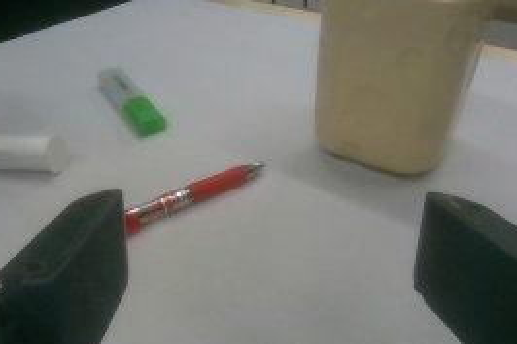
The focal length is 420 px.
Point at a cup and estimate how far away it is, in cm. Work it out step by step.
Location: (407, 6)
Edges: (320, 38), (471, 75)
Size in the image = √((471 − 320)² + (75 − 38)²) = 155 px
Physical size ≈ 8.6 cm
Depth = focal length × physical size ÷ size in the image = 420 × 8.6 ÷ 155 = 23.3 cm
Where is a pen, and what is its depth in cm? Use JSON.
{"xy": [177, 201], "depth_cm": 25.5}
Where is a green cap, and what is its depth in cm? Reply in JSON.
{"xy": [148, 123], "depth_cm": 32.6}
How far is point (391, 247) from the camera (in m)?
0.23
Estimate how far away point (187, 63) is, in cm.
43.8
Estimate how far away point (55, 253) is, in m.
0.07
